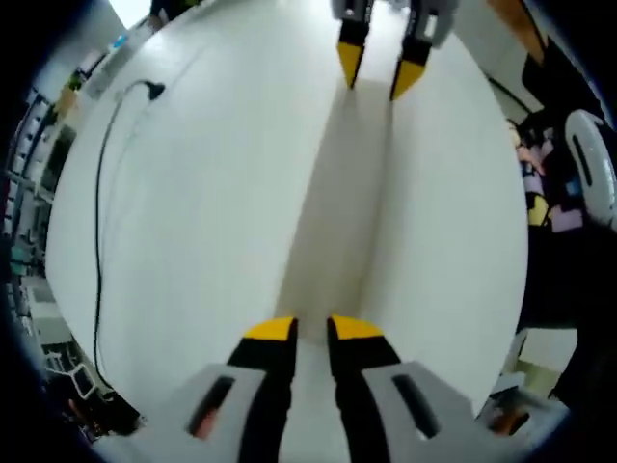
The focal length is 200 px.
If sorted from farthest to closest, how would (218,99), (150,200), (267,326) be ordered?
(218,99)
(150,200)
(267,326)

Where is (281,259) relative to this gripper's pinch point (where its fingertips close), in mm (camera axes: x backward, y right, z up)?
(-32, -23, 27)

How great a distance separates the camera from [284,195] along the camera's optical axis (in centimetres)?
16.6

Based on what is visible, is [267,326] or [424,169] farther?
[424,169]

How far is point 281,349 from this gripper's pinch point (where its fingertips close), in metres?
0.05

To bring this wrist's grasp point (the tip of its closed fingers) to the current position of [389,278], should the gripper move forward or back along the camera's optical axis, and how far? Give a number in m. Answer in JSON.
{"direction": "forward", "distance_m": 0.027}

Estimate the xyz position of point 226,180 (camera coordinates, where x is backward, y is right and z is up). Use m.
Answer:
(-0.170, -0.081, 0.045)

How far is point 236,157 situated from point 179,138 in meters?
0.10

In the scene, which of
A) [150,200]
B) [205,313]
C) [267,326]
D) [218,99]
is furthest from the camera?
[218,99]

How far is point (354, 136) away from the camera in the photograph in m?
0.17

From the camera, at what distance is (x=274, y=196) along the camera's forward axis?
0.17m

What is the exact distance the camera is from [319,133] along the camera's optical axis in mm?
176

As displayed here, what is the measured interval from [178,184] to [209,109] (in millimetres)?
102

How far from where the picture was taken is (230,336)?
14.5 centimetres

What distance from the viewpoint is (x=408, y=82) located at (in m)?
0.12

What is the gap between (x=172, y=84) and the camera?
0.21 meters

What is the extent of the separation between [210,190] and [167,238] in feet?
0.22

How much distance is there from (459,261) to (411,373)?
14.3 cm

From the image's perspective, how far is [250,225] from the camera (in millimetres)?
162

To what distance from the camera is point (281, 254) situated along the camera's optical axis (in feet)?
0.52

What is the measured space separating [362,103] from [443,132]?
0.343 feet

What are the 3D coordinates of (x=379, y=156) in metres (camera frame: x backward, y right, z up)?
(-0.168, 0.059, 0.066)

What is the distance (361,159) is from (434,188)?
0.247ft

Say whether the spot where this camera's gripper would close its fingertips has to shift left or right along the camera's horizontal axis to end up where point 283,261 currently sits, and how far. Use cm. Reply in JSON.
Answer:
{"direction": "left", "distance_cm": 2.1}

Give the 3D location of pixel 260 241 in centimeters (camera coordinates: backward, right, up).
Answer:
(-15.9, -4.3, -0.9)

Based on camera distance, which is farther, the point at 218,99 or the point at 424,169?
the point at 218,99

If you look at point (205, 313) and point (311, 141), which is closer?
point (205, 313)
